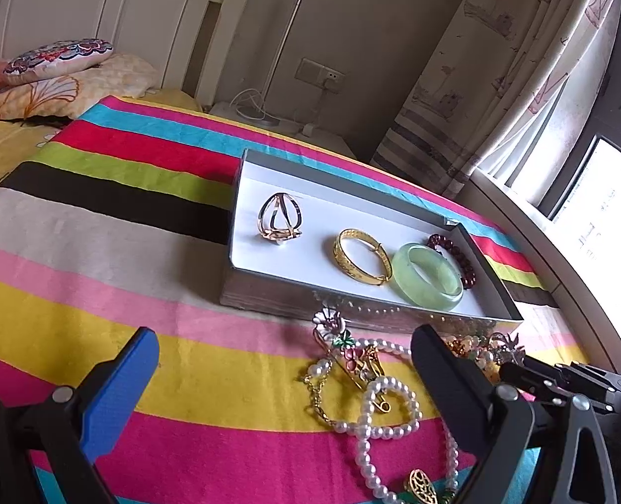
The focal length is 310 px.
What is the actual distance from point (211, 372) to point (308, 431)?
59mm

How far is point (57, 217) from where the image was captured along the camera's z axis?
0.16 metres

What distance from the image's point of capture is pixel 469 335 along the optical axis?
239 mm

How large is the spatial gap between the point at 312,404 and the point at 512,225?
66.3cm

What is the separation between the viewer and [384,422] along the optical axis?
15.7 centimetres

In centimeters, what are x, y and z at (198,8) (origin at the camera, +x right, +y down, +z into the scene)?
(-35.5, -82.2, 73.4)

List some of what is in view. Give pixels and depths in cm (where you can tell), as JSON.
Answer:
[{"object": "pearl necklace", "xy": [386, 409]}, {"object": "striped blanket", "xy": [88, 265], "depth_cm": 15.0}]

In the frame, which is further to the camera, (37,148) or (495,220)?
(495,220)

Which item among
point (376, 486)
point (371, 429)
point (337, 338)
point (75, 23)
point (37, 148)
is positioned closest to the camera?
point (376, 486)

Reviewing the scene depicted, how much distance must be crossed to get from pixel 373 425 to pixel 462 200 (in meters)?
0.76

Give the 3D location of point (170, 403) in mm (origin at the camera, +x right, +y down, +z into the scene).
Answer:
(-64, 72, 120)

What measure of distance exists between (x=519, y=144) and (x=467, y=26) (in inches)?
16.17

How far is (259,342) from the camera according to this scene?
0.17 metres

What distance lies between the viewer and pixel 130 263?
0.17 metres

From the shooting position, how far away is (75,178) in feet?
0.65

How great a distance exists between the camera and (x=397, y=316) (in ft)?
0.66

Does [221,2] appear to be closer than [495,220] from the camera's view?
No

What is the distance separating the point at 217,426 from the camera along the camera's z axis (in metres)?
0.12
